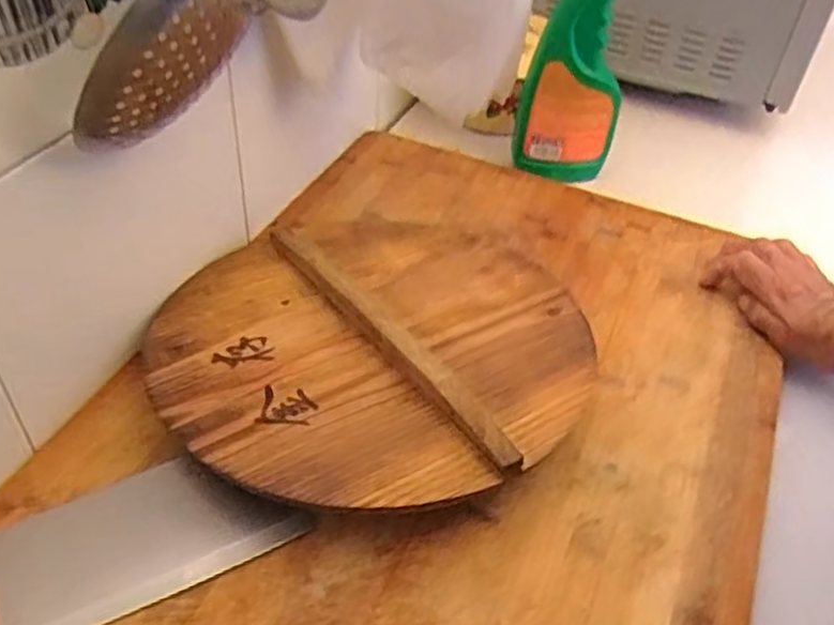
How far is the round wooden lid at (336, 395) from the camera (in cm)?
54.7
